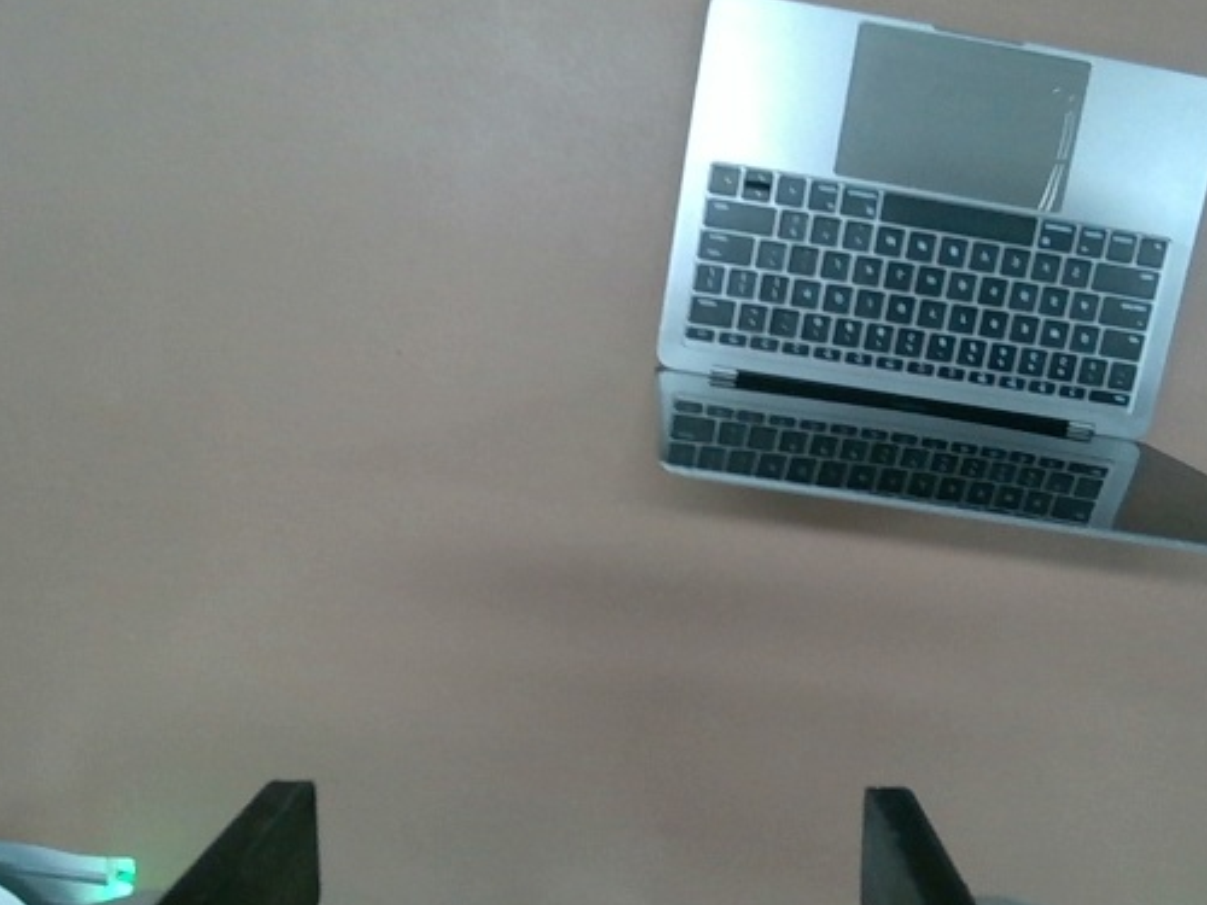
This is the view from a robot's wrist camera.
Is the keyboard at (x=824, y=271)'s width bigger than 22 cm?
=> nope
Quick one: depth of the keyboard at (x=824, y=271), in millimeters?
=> roughly 540 mm
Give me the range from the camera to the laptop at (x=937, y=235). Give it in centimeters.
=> roughly 53.8 cm
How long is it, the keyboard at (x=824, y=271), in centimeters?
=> roughly 27.1 cm
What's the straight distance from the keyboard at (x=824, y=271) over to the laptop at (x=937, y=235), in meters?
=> roughly 0.069 m
